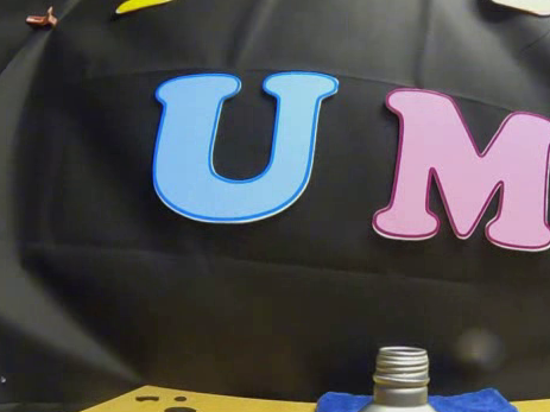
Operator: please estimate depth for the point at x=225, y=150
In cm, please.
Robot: 66.9 cm.
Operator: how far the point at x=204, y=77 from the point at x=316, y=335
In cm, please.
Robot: 57.4 cm.
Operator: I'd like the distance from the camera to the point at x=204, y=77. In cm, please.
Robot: 70.1 cm.
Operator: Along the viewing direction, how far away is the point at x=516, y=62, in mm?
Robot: 658 mm.
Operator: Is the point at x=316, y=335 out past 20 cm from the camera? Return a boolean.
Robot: True
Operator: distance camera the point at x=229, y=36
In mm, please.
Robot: 722 mm.
